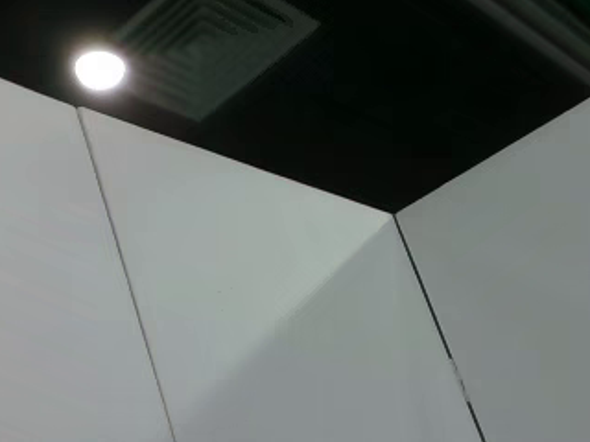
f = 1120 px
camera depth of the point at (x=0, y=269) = 0.61 metres
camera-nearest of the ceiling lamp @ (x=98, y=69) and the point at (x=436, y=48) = The ceiling lamp @ (x=98, y=69)
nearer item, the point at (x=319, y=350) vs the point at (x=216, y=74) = The point at (x=319, y=350)
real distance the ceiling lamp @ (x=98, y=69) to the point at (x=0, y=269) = 2.55 metres
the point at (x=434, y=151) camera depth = 3.82 metres
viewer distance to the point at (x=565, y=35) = 3.79 metres
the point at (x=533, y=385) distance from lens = 0.93 metres
